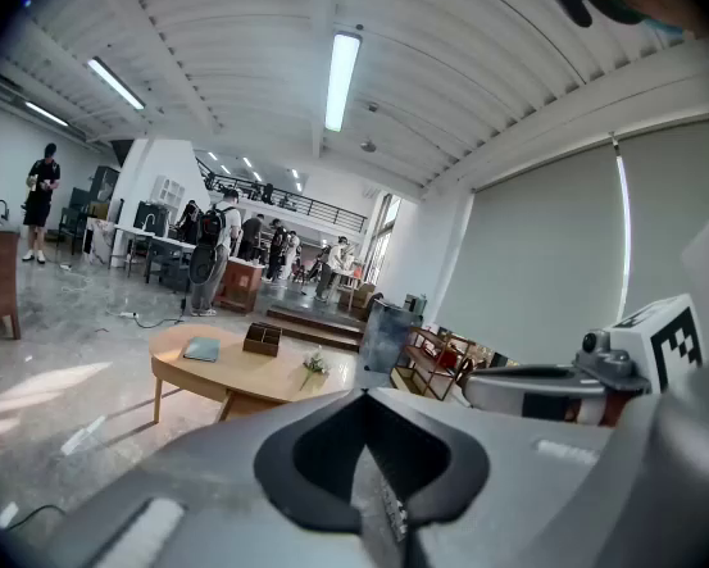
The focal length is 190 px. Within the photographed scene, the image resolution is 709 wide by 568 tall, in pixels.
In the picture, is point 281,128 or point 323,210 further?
point 323,210

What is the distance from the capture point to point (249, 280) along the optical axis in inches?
100.37

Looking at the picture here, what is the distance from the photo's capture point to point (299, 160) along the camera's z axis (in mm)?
2693

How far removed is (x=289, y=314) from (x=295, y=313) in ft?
0.503

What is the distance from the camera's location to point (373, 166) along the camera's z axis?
2.859 m

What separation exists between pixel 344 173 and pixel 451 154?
162.4 centimetres

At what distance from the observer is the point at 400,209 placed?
398.1cm

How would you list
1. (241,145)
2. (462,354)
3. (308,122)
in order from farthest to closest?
(241,145) > (308,122) > (462,354)

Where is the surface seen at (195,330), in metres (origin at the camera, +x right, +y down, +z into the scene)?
(-0.914, 0.257, 0.916)

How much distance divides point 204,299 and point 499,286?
3197 mm

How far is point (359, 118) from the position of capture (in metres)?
1.907

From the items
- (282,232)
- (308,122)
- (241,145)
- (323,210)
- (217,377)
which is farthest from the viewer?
(323,210)

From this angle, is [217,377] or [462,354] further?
[462,354]

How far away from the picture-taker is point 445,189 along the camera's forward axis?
245.7 cm

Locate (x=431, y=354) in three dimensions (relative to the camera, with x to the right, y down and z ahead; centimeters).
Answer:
(80.5, 73.8, 186.7)

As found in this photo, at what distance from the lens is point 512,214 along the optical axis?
1.488 meters

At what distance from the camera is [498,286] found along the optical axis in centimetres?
149.4

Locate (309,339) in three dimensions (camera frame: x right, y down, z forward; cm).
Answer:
(-58.9, 72.1, 243.9)

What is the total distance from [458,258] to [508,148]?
1293 millimetres

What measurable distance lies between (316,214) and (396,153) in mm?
3148

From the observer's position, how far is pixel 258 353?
3.121 feet

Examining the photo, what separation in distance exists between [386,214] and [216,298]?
421.6 cm

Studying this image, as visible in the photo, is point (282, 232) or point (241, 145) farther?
point (282, 232)
